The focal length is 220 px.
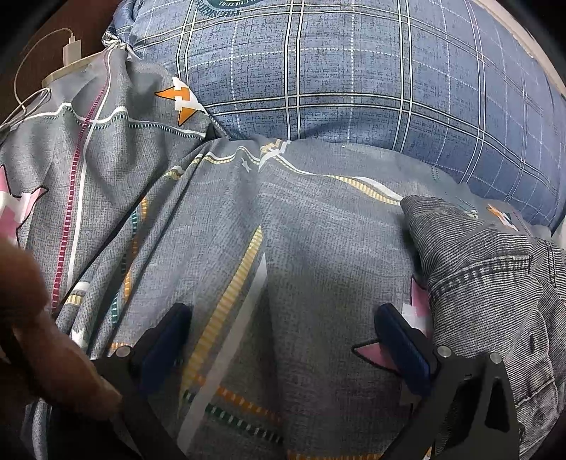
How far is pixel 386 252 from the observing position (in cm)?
13.9

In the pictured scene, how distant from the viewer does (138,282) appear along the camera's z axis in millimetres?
121

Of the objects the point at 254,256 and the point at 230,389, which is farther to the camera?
the point at 254,256

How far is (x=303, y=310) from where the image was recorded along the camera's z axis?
0.323 ft

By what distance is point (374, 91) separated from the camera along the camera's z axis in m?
0.216

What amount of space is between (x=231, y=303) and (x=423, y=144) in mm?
329

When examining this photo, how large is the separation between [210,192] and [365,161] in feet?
0.587

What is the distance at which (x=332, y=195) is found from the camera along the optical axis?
172 mm

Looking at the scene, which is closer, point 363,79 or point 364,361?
point 364,361

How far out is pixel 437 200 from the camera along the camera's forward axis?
12.4 cm

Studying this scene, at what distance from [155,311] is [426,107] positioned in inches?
14.88

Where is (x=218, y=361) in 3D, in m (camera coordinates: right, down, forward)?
(-0.029, 0.055, 0.086)

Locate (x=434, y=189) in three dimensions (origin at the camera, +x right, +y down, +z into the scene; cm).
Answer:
(19.3, -6.7, 21.9)

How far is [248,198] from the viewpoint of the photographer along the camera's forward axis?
0.549ft

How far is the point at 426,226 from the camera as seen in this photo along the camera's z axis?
112mm

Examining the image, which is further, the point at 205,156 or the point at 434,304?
the point at 205,156

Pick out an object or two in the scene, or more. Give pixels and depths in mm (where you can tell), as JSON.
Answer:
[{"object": "large blue plaid pillow", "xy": [353, 78], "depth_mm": 210}, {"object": "grey striped denim pants", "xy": [491, 283]}]

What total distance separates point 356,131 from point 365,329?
0.852 feet
